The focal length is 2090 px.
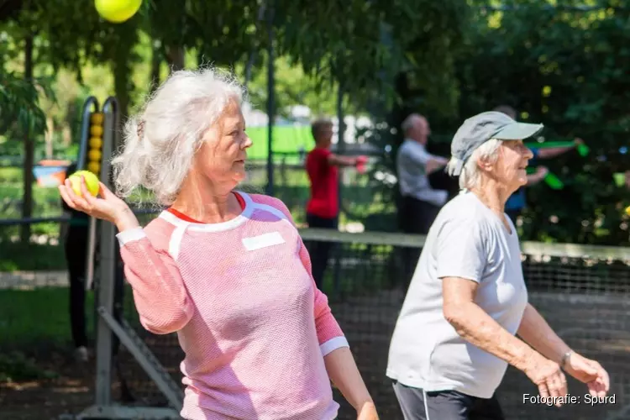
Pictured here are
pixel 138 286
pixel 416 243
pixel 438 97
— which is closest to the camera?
pixel 138 286

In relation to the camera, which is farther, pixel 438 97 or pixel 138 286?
pixel 438 97

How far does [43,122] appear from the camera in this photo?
11.3 meters

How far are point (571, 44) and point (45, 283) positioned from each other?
9291 mm

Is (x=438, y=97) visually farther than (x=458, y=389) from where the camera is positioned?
Yes

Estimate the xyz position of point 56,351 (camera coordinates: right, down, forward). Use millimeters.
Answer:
(-2078, 1138, 16787)

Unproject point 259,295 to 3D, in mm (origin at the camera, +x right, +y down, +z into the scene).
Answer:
(-139, 213, 5207)

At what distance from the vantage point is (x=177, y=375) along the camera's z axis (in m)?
13.3

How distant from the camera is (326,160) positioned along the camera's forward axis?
1989cm

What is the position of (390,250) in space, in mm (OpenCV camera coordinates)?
(505, 273, 14011)

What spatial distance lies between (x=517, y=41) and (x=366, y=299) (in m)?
11.3

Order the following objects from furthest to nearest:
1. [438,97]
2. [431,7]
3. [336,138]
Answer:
[336,138] > [438,97] > [431,7]

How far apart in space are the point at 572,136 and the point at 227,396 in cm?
1949

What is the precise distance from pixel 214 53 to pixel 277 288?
10.5m

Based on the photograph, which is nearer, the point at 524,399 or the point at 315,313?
the point at 315,313

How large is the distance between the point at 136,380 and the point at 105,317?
1.70m

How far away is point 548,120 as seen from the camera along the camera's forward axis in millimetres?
24770

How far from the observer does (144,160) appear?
17.7 feet

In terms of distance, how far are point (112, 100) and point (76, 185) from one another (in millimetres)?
6818

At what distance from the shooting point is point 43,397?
1463cm

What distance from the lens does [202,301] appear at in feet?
16.9

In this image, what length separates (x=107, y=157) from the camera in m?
11.5

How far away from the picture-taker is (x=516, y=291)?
724cm
